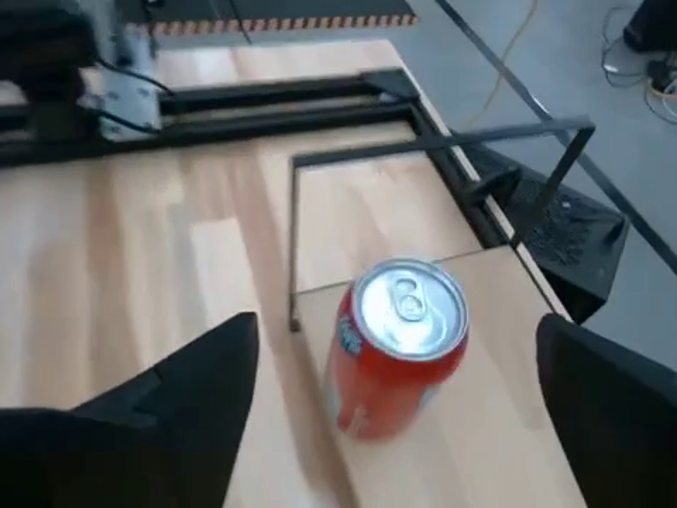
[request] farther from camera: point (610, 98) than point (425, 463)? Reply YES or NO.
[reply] YES
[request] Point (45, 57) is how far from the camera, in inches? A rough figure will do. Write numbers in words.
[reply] fifteen inches
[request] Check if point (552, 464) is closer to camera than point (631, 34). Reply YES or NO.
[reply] YES
